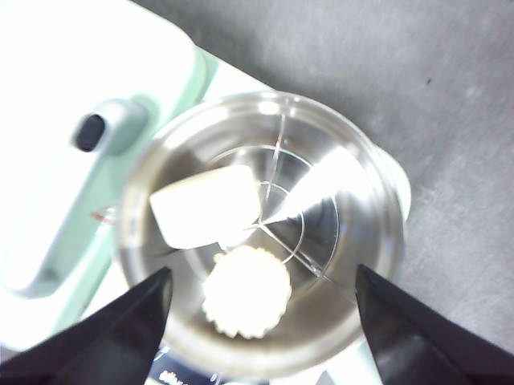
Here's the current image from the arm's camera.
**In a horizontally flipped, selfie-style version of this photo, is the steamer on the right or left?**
left

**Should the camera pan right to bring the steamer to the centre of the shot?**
yes

